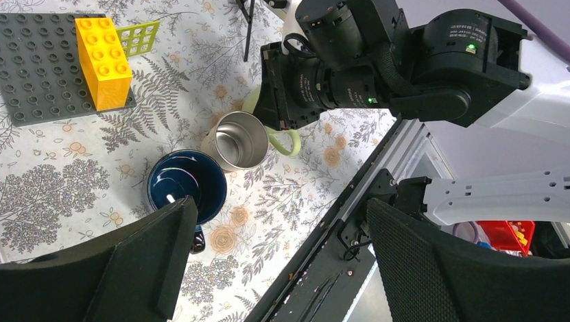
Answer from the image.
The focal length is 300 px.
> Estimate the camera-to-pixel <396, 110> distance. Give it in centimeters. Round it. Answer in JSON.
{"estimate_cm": 25}
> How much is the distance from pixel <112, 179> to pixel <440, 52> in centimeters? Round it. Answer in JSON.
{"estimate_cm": 38}
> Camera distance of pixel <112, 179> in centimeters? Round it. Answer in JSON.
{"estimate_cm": 37}
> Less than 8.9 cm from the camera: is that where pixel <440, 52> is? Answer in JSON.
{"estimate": false}
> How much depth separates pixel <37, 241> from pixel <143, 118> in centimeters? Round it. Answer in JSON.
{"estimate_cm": 8}
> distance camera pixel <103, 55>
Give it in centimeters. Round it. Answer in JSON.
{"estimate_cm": 29}
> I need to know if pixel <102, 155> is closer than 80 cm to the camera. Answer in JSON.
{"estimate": true}
